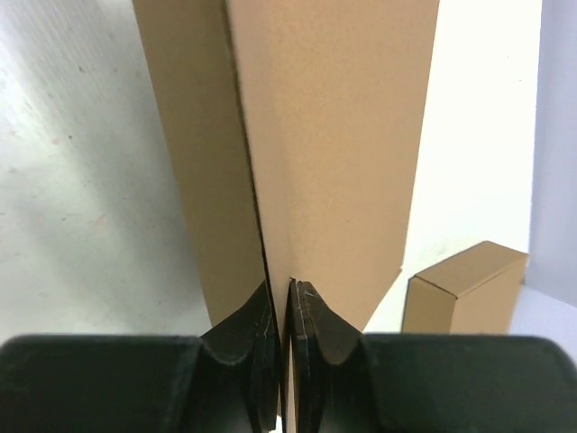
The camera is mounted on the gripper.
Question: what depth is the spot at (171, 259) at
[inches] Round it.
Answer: The camera is 10 in from the spot at (171, 259).

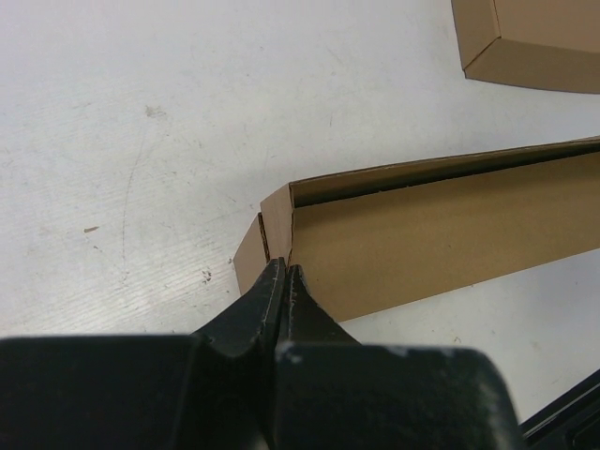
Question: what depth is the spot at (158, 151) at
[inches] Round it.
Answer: The camera is 14 in from the spot at (158, 151).

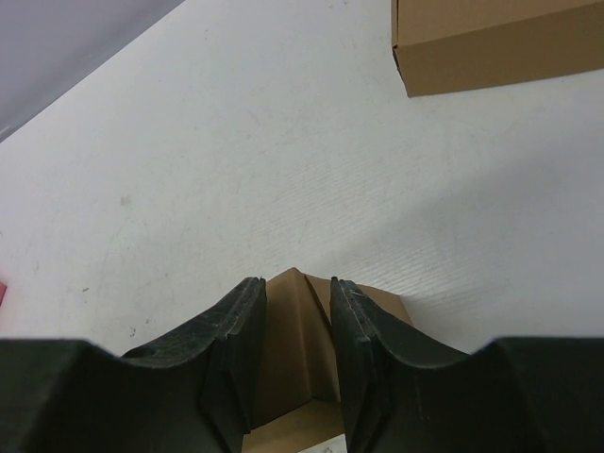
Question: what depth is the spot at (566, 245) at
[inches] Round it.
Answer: The camera is 11 in from the spot at (566, 245).

